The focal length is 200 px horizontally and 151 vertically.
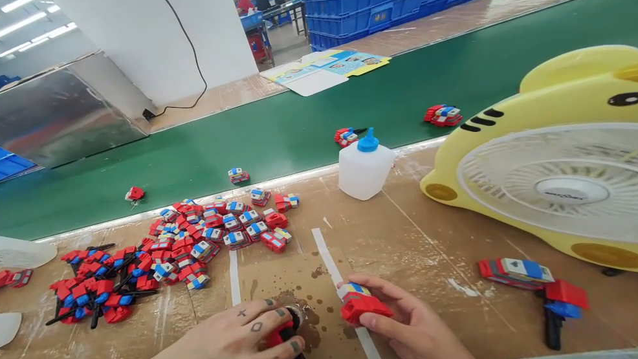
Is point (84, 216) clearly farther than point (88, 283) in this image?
Yes

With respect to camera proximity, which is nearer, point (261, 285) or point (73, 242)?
point (261, 285)

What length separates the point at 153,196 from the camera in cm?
50.3

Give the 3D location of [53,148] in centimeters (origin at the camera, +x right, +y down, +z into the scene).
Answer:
(-129.4, -20.3, 65.1)

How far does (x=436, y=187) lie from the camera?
420 mm

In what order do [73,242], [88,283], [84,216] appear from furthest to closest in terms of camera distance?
[84,216] > [73,242] > [88,283]

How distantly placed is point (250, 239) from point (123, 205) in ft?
1.591

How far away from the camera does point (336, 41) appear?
1.238 m

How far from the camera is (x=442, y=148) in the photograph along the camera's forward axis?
35.8cm

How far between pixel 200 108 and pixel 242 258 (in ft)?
3.261

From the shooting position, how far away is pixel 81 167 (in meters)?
0.657

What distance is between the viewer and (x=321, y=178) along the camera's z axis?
504mm

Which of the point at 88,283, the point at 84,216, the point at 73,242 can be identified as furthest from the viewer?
the point at 84,216

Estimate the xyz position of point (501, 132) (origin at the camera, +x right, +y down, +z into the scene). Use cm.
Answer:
(19.2, -7.0, 30.1)

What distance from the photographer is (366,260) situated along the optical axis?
37.7 cm

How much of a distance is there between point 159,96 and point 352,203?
1306 mm

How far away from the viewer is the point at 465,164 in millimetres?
356

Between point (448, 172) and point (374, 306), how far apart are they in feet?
0.874

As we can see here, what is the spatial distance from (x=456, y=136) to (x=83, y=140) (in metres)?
1.314

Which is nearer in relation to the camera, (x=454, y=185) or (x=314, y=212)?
(x=454, y=185)

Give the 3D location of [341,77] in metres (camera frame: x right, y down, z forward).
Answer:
(0.080, -0.537, 0.870)

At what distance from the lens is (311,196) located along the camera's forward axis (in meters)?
0.467

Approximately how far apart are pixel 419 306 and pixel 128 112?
1209 mm
